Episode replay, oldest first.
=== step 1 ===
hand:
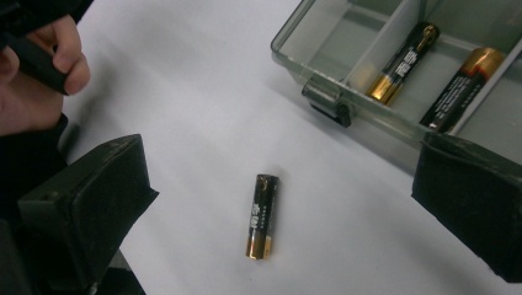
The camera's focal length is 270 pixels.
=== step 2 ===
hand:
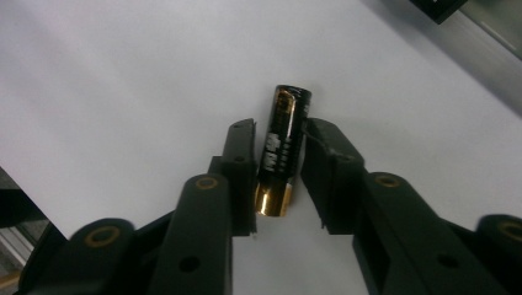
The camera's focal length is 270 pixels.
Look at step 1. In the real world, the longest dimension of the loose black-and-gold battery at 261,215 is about 4.9 centimetres.
